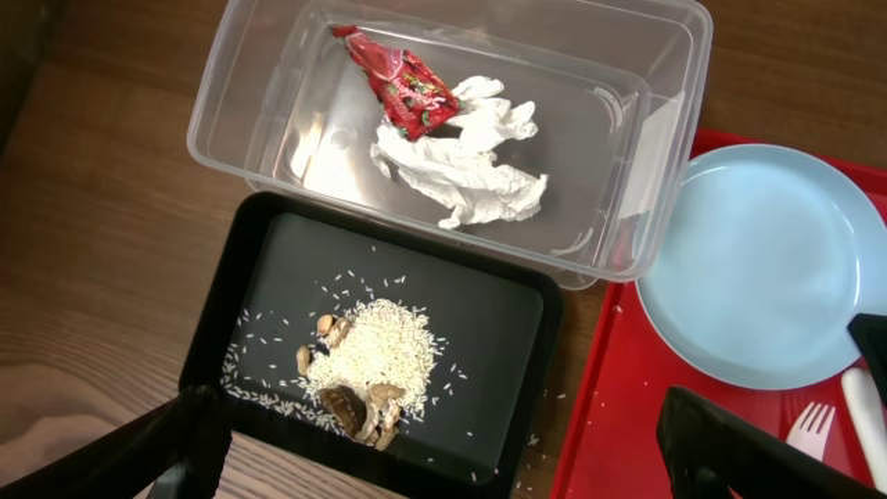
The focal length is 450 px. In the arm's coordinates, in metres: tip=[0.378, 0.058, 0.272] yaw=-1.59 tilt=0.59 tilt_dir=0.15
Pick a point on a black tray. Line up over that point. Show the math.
Black tray: pixel (491, 302)
Going straight down, the gripper lands at: (479, 335)
Offset right in the image ≈ 0.009 m
Offset up in the image ≈ 0.027 m
Image right, in the arm's axes = (cos(yaw), sin(yaw)) = (cos(-1.59), sin(-1.59)) = (-0.019, -1.000)
Image up, in the arm's axes = (-sin(yaw), cos(yaw)) = (1.000, -0.019)
Move = offset right * image right + offset up * image up = 0.009 * (-0.019, -1.000) + 0.027 * (1.000, -0.019) = (0.027, -0.010) m
Goal = tip + move = (0.378, 0.058) + (0.027, -0.010) = (0.405, 0.048) m
Length of the move = sqrt(0.027^2 + (-0.010)^2) = 0.029 m
Lined up already (within 0.02 m)? 0.029 >= 0.02, so no
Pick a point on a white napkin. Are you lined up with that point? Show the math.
White napkin: pixel (491, 193)
Going straight down, the gripper lands at: (479, 335)
Offset right in the image ≈ 0.010 m
Offset up in the image ≈ 0.111 m
Image right, in the arm's axes = (cos(yaw), sin(yaw)) = (cos(-1.59), sin(-1.59)) = (-0.019, -1.000)
Image up, in the arm's axes = (-sin(yaw), cos(yaw)) = (1.000, -0.019)
Move = offset right * image right + offset up * image up = 0.010 * (-0.019, -1.000) + 0.111 * (1.000, -0.019) = (0.111, -0.012) m
Goal = tip + move = (0.378, 0.058) + (0.111, -0.012) = (0.489, 0.046) m
Length of the move = sqrt(0.111^2 + (-0.012)^2) = 0.112 m
Lined up (within 0.02 m)? 0.112 >= 0.02, so no
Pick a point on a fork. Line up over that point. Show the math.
Fork: pixel (808, 434)
Going straight down, the gripper lands at: (479, 335)
Offset right in the image ≈ 0.246 m
Offset up in the image ≈ -0.069 m
Image right, in the arm's axes = (cos(yaw), sin(yaw)) = (cos(-1.59), sin(-1.59)) = (-0.019, -1.000)
Image up, in the arm's axes = (-sin(yaw), cos(yaw)) = (1.000, -0.019)
Move = offset right * image right + offset up * image up = 0.246 * (-0.019, -1.000) + (-0.069) * (1.000, -0.019) = (-0.074, -0.245) m
Goal = tip + move = (0.378, 0.058) + (-0.074, -0.245) = (0.304, -0.187) m
Length of the move = sqrt((-0.074)^2 + (-0.245)^2) = 0.256 m
Lined up already (within 0.02 m)? 0.256 >= 0.02, so no
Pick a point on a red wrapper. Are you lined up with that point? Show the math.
Red wrapper: pixel (417, 99)
Going straight down, the gripper lands at: (479, 335)
Offset right in the image ≈ -0.050 m
Offset up in the image ≈ 0.190 m
Image right, in the arm's axes = (cos(yaw), sin(yaw)) = (cos(-1.59), sin(-1.59)) = (-0.019, -1.000)
Image up, in the arm's axes = (-sin(yaw), cos(yaw)) = (1.000, -0.019)
Move = offset right * image right + offset up * image up = -0.050 * (-0.019, -1.000) + 0.190 * (1.000, -0.019) = (0.191, 0.046) m
Goal = tip + move = (0.378, 0.058) + (0.191, 0.046) = (0.569, 0.104) m
Length of the move = sqrt(0.191^2 + 0.046^2) = 0.196 m
Lined up (within 0.02 m)? 0.196 >= 0.02, so no
